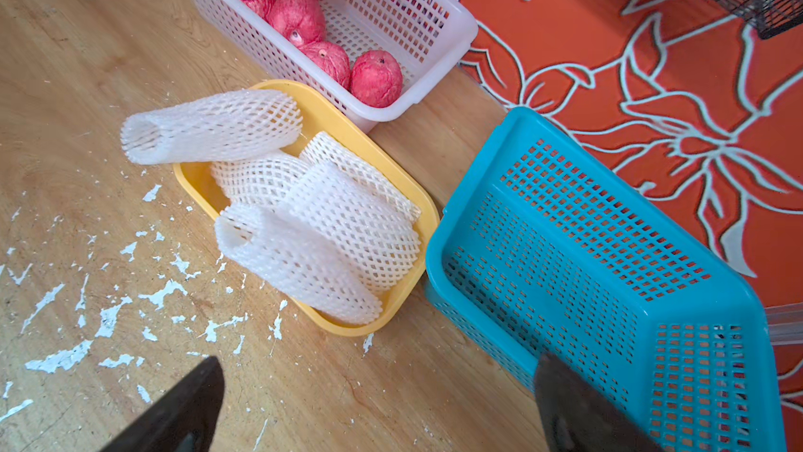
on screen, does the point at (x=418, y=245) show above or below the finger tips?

above

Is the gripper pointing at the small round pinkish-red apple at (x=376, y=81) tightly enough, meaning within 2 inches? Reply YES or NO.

YES

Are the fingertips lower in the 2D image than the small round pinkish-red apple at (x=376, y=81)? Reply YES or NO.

YES

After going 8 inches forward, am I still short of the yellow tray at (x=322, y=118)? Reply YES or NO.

YES

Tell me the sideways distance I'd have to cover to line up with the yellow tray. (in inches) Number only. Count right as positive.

-2.7

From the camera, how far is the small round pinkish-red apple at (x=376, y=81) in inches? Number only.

15.5

